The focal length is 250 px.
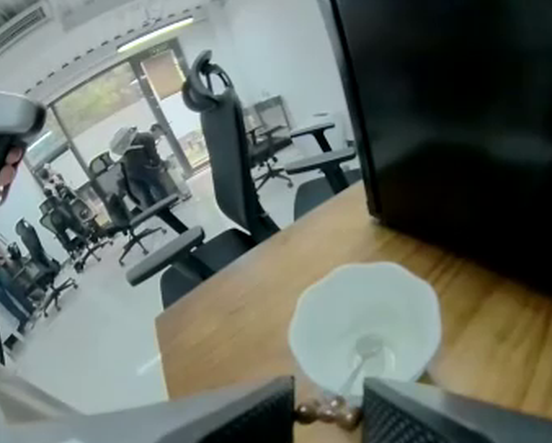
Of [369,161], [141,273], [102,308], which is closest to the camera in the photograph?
[369,161]

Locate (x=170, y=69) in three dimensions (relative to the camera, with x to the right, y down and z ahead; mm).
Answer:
(-2021, -2847, 4313)

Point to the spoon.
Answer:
(356,371)

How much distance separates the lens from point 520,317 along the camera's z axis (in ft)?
0.501

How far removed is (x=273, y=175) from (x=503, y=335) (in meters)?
2.893

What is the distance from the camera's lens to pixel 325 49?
249.2cm

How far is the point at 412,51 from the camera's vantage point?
18.5cm

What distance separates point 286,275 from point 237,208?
21.95 inches

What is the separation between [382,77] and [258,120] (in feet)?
13.422

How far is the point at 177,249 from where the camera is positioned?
633 mm

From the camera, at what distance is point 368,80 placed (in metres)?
0.248

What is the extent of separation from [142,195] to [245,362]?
10.250 ft

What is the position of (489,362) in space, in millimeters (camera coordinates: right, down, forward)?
(182, 118, 139)

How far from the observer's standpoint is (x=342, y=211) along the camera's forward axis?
43.9 centimetres

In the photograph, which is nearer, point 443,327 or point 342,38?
point 443,327

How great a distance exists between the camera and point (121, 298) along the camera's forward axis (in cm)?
233.6

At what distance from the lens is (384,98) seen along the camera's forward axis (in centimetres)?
24.2

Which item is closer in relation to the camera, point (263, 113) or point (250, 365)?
point (250, 365)
